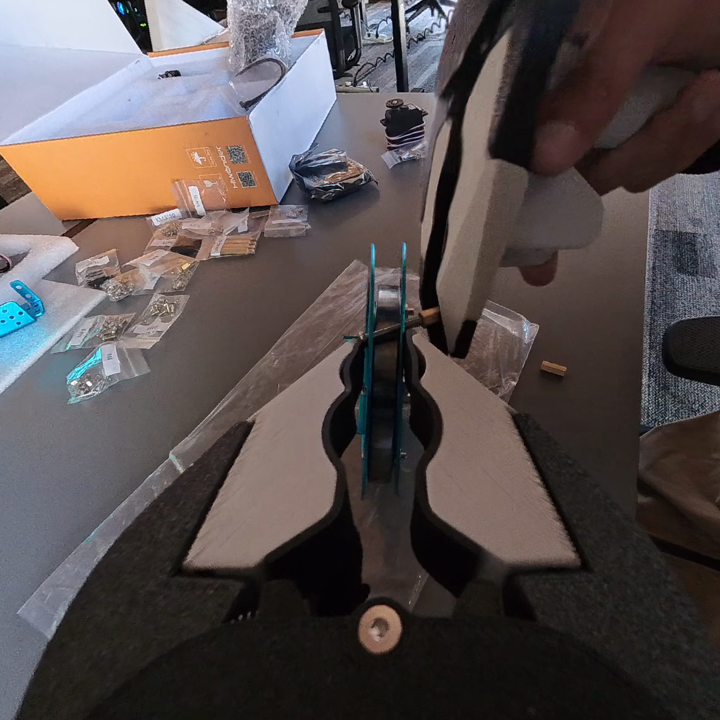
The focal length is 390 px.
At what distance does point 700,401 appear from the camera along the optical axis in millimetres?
974

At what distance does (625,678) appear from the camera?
0.142 ft

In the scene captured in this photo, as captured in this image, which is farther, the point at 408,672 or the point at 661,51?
the point at 661,51

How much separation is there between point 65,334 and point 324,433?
363mm

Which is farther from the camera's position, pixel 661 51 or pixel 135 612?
pixel 661 51

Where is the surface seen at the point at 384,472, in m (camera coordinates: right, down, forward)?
(0.010, 0.044, 0.149)

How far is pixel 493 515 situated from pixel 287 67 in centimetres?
60.7

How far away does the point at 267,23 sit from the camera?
52.7 centimetres

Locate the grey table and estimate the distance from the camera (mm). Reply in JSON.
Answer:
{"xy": [71, 490], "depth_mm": 254}

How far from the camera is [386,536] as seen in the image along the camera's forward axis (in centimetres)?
20.0

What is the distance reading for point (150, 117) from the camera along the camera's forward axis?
19.92 inches

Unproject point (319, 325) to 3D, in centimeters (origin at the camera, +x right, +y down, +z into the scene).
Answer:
(-3.0, -2.5, 31.2)

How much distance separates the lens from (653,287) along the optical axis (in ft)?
4.05

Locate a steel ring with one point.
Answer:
(385, 364)

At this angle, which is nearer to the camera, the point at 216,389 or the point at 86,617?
the point at 86,617

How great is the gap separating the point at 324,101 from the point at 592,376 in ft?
1.82

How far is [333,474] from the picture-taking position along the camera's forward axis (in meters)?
0.08

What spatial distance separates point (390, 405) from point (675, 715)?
0.11 meters

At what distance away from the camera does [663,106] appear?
0.492ft
